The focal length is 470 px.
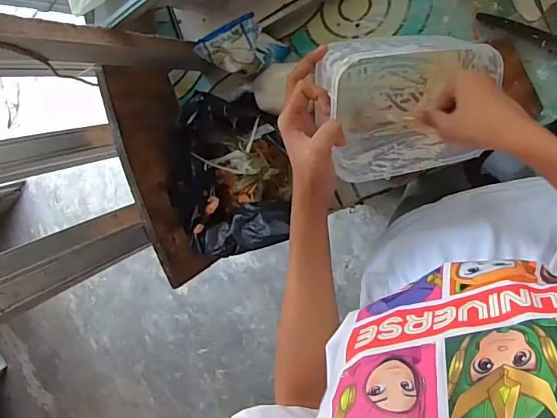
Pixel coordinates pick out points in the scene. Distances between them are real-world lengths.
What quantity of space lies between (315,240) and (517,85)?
0.32 meters

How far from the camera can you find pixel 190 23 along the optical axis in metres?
0.64

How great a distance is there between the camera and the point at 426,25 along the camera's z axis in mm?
549

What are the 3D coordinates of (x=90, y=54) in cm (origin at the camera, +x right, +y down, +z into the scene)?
(-19.9, -14.3, 42.9)

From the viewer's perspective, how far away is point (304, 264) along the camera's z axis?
0.45m

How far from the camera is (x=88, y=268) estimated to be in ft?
1.57

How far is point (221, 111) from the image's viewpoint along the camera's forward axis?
1.965 ft

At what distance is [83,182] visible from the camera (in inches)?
72.77

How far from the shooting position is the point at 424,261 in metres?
0.43

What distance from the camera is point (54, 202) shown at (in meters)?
1.92

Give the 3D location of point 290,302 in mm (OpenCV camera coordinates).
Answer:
(8, 90, 449)

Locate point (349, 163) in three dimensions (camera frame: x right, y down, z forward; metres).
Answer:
(0.075, -0.048, 0.491)

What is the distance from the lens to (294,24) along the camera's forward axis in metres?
0.61
